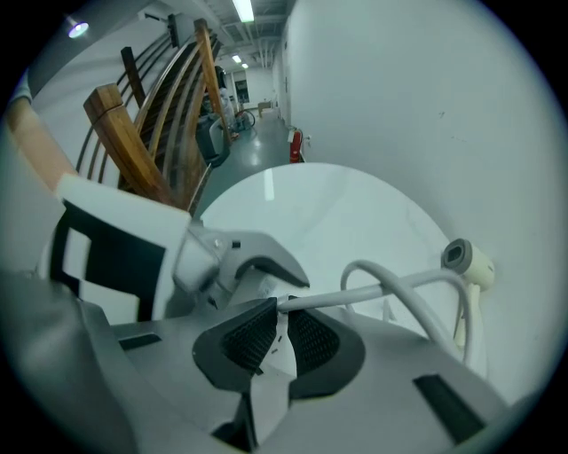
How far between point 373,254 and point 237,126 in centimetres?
358.6

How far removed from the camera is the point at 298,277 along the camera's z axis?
0.14m

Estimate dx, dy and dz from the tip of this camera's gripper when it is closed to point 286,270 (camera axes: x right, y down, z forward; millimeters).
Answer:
(9, -7, 31)

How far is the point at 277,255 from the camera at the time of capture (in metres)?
0.13

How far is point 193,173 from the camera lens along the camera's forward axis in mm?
1214

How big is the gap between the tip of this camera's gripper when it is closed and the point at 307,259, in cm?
9.9

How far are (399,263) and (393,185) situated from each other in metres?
0.34

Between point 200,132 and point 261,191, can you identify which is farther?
point 200,132

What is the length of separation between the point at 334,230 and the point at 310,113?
140.8 cm

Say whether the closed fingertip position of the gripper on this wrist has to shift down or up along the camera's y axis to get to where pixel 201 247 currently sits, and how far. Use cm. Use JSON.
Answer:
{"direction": "up", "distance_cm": 4.3}

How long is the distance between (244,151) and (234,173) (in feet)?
2.22

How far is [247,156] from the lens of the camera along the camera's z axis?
191.6cm

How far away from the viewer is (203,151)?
1.46 m

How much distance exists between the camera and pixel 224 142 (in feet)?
5.97

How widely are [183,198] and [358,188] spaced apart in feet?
4.33

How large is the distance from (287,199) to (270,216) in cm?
5.5

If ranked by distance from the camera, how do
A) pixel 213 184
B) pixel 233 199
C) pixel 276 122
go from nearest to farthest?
pixel 233 199 < pixel 213 184 < pixel 276 122

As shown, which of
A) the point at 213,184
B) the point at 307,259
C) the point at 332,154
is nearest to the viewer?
the point at 307,259

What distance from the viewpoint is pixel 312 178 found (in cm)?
30.8

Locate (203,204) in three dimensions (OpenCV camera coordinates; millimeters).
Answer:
(-891, -257, 1325)

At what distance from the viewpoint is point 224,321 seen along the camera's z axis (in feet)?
0.20

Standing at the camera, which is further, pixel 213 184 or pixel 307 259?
pixel 213 184

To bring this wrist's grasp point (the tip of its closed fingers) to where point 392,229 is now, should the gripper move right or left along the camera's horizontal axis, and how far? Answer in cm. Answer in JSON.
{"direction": "right", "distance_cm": 21.1}

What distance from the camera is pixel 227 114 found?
6.637ft

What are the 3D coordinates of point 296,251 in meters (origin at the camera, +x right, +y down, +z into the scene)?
(0.019, 0.037, 0.205)

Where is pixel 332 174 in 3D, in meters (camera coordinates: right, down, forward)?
(0.120, -0.135, 0.313)
